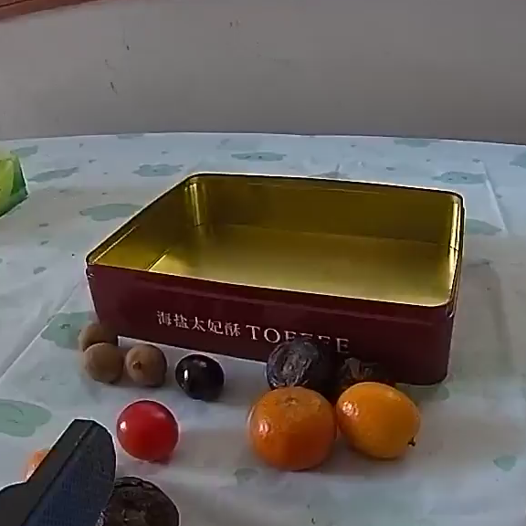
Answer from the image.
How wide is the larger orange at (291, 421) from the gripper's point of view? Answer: 4.1 cm.
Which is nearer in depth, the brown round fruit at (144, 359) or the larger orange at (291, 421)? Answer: The larger orange.
